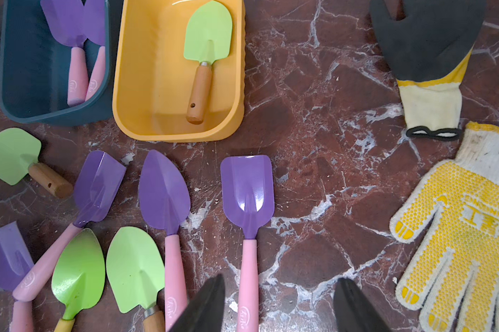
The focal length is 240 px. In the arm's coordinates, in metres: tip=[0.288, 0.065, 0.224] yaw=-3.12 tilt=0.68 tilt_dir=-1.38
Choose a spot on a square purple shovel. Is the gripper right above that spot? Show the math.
Square purple shovel: pixel (247, 195)
Going straight down, the gripper lands at: (302, 231)
Error right in the picture ≈ -0.071 m
Error up in the picture ≈ 0.043 m
Picture right, in the arm's axes = (cos(yaw), sin(yaw)) = (cos(-3.12), sin(-3.12)) = (-1.000, -0.022)
Picture up, in the arm's axes = (-sin(yaw), cos(yaw)) = (0.022, -1.000)
Move = error right · picture right + error up · picture up = -0.071 · (-1.000, -0.022) + 0.043 · (0.022, -1.000) = (0.072, -0.041) m
Target = tip + move = (0.288, 0.065) + (0.072, -0.041) = (0.360, 0.024) m
Length of the move = √(0.072² + (-0.041)²) = 0.083 m
Lined up (within 0.02 m)? 0.083 ≥ 0.02, so no
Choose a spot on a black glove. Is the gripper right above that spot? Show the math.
Black glove: pixel (428, 18)
Going straight down, the gripper lands at: (302, 231)
Error right in the picture ≈ 0.164 m
Error up in the picture ≈ 0.252 m
Picture right, in the arm's axes = (cos(yaw), sin(yaw)) = (cos(-3.12), sin(-3.12)) = (-1.000, -0.022)
Picture up, in the arm's axes = (-sin(yaw), cos(yaw)) = (0.022, -1.000)
Move = error right · picture right + error up · picture up = 0.164 · (-1.000, -0.022) + 0.252 · (0.022, -1.000) = (-0.158, -0.256) m
Target = tip + move = (0.288, 0.065) + (-0.158, -0.256) = (0.130, -0.191) m
Length of the move = √((-0.158)² + (-0.256)²) = 0.301 m
Lined up (within 0.02 m)? 0.301 ≥ 0.02, so no
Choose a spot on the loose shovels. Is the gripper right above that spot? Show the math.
Loose shovels: pixel (162, 195)
Going straight down, the gripper lands at: (302, 231)
Error right in the picture ≈ -0.192 m
Error up in the picture ≈ 0.042 m
Picture right, in the arm's axes = (cos(yaw), sin(yaw)) = (cos(-3.12), sin(-3.12)) = (-1.000, -0.022)
Picture up, in the arm's axes = (-sin(yaw), cos(yaw)) = (0.022, -1.000)
Move = error right · picture right + error up · picture up = -0.192 · (-1.000, -0.022) + 0.042 · (0.022, -1.000) = (0.193, -0.038) m
Target = tip + move = (0.288, 0.065) + (0.193, -0.038) = (0.481, 0.027) m
Length of the move = √(0.193² + (-0.038)²) = 0.197 m
Lined up (within 0.02 m)? 0.197 ≥ 0.02, so no
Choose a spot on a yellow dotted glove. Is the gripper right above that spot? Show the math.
Yellow dotted glove: pixel (469, 243)
Going straight down, the gripper lands at: (302, 231)
Error right in the picture ≈ 0.194 m
Error up in the picture ≈ -0.007 m
Picture right, in the arm's axes = (cos(yaw), sin(yaw)) = (cos(-3.12), sin(-3.12)) = (-1.000, -0.022)
Picture up, in the arm's axes = (-sin(yaw), cos(yaw)) = (0.022, -1.000)
Move = error right · picture right + error up · picture up = 0.194 · (-1.000, -0.022) + (-0.007) · (0.022, -1.000) = (-0.194, 0.003) m
Target = tip + move = (0.288, 0.065) + (-0.194, 0.003) = (0.094, 0.068) m
Length of the move = √((-0.194)² + 0.003²) = 0.194 m
Lined up (within 0.02 m)? 0.194 ≥ 0.02, so no
